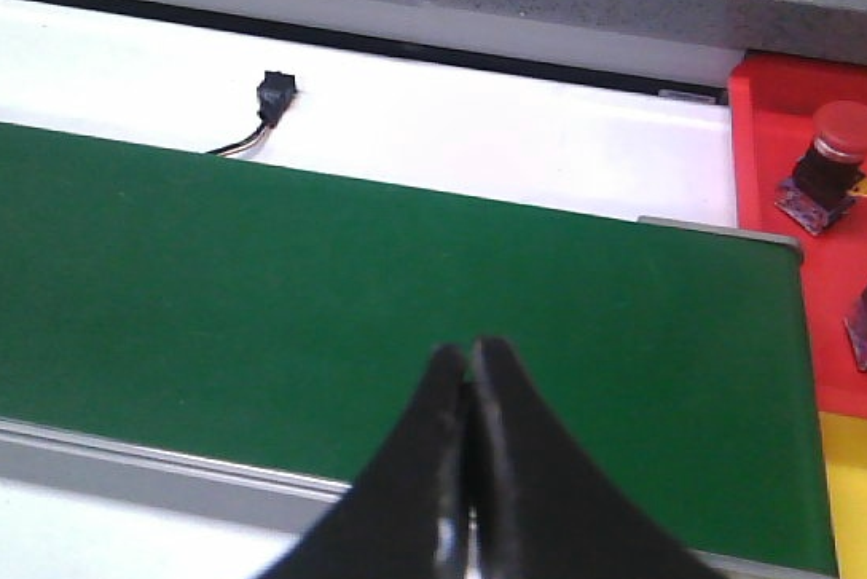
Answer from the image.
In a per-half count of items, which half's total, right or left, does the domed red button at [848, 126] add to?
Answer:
right
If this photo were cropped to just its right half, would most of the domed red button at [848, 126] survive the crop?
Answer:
yes
